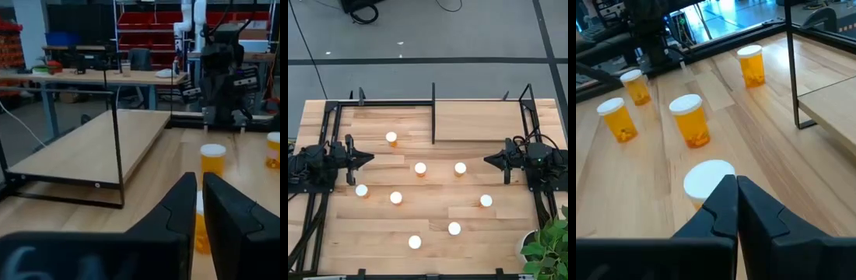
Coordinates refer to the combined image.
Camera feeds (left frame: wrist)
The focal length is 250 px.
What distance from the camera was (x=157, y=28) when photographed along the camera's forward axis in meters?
3.834

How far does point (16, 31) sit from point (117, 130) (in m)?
4.698

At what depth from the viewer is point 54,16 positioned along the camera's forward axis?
13.960ft

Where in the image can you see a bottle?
(198, 226)

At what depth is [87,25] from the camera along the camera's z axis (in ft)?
13.732

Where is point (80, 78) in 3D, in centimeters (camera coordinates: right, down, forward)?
(-51.0, -53.6, 232.5)

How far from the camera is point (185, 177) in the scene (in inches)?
3.93

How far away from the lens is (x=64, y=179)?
16.16 inches

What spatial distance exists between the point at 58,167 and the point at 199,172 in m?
0.257

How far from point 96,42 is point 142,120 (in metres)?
3.933

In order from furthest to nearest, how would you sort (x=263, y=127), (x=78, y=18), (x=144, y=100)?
(x=78, y=18) > (x=144, y=100) > (x=263, y=127)

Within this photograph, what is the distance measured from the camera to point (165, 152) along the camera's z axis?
1.942 ft

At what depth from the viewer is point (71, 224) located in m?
0.374

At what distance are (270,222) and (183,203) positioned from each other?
0.025 meters

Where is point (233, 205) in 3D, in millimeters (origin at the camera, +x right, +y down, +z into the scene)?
(28, 20, 71)

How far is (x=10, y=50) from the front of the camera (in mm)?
4261

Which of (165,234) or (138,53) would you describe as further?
(138,53)

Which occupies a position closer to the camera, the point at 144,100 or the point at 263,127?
the point at 263,127
